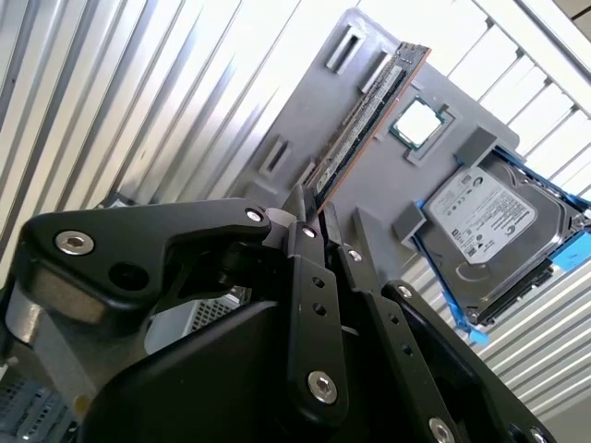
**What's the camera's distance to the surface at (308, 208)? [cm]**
13.9 cm

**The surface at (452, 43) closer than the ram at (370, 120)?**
nope

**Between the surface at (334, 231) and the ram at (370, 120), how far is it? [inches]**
1.7 in

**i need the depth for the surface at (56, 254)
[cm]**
6.2 cm

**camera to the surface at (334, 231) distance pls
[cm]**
13.5 cm

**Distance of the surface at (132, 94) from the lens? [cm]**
33.6 cm

